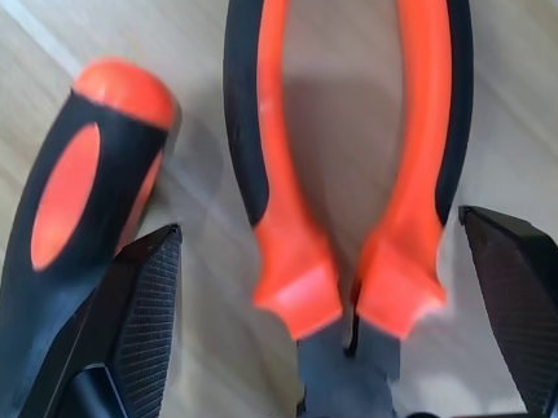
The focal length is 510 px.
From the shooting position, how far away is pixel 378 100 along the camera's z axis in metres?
0.137

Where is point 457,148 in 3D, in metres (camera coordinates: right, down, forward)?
(0.041, -0.014, 0.114)

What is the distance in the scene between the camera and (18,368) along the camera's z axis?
0.115 metres

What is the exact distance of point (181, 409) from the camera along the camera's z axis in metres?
0.140

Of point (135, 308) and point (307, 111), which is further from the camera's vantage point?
point (307, 111)

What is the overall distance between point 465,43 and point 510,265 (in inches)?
2.02

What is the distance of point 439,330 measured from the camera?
0.142 metres

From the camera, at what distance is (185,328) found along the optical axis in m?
0.139

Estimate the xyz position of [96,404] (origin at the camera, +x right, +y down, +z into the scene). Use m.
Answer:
(-0.029, 0.031, 0.081)

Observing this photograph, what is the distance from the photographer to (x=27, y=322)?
0.114 metres

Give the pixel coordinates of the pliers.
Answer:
(418, 127)

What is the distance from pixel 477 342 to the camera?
5.59 inches

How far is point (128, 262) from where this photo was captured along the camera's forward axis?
0.346 ft

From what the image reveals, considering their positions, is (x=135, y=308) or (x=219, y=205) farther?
(x=219, y=205)

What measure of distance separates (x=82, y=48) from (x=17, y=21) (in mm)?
18

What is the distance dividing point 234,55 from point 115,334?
6.3cm

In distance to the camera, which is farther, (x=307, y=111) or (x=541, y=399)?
(x=307, y=111)

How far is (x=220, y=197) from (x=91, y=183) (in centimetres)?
3.6
